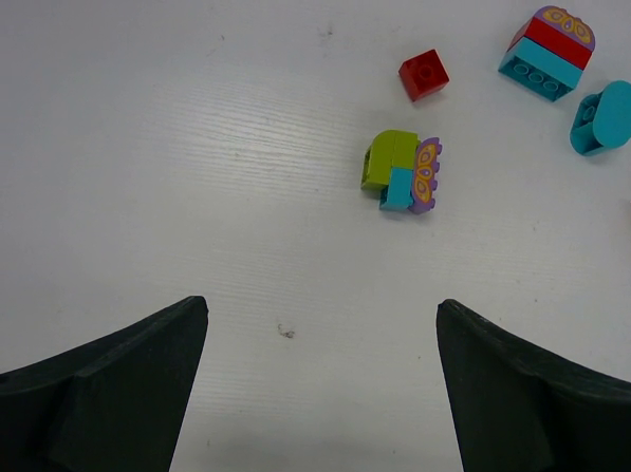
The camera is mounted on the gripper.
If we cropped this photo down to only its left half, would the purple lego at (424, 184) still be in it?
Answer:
No
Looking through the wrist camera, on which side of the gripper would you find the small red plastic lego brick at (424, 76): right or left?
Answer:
Right
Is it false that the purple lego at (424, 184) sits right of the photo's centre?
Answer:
No
